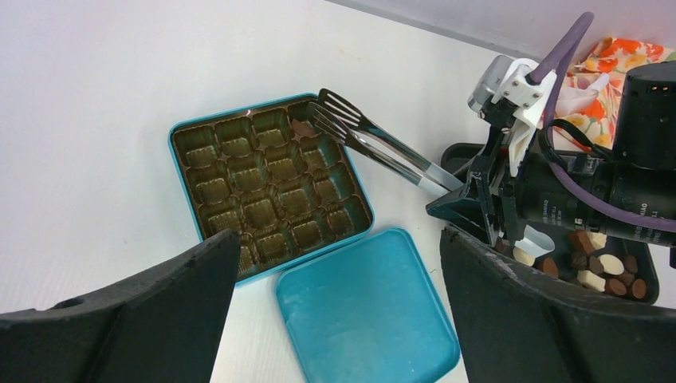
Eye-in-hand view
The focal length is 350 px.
If you want to line up with the black tray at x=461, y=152, is it a left or a right move? right
Let me know the depth of the black tray. 50.1 cm
